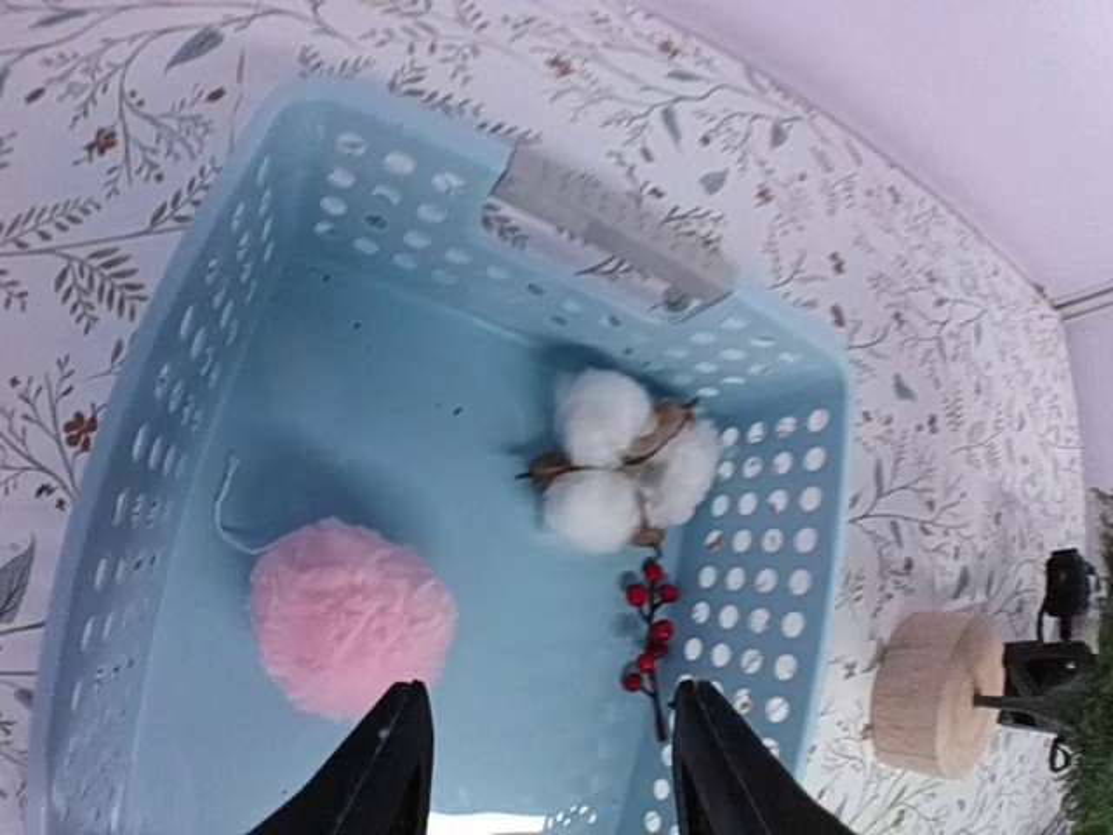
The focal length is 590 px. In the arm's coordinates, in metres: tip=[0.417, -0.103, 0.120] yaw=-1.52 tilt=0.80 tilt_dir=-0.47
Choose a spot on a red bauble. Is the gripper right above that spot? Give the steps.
Red bauble: at (635, 592)
Spot straight below the gripper: (437, 645)
Gap right in the image ≈ 0.089 m
Gap up in the image ≈ 0.010 m
Image right, in the arm's axes = (cos(yaw), sin(yaw)) = (cos(-1.52), sin(-1.52)) = (0.051, -0.999)
Image up, in the arm's axes = (-sin(yaw), cos(yaw)) = (0.999, 0.051)
Move = gap right × image right + gap up × image up = 0.089 × (0.051, -0.999) + 0.010 × (0.999, 0.051) = (0.015, -0.088) m
New position = tip + move = (0.417, -0.103) + (0.015, -0.088) = (0.432, -0.191) m
Distance to move = √(0.015² + (-0.088)²) = 0.089 m
Lined up (within 0.02 m)? 0.089 ≥ 0.02, so no
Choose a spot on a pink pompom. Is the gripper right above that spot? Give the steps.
Pink pompom: at (353, 618)
Spot straight below the gripper: (437, 645)
Gap right in the image ≈ -0.025 m
Gap up in the image ≈ 0.008 m
Image right, in the arm's axes = (cos(yaw), sin(yaw)) = (cos(-1.52), sin(-1.52)) = (0.051, -0.999)
Image up, in the arm's axes = (-sin(yaw), cos(yaw)) = (0.999, 0.051)
Move = gap right × image right + gap up × image up = -0.025 × (0.051, -0.999) + 0.008 × (0.999, 0.051) = (0.007, 0.025) m
New position = tip + move = (0.417, -0.103) + (0.007, 0.025) = (0.424, -0.078) m
Distance to move = √(0.007² + 0.025²) = 0.026 m
Lined up (within 0.02 m)? 0.026 ≥ 0.02, so no
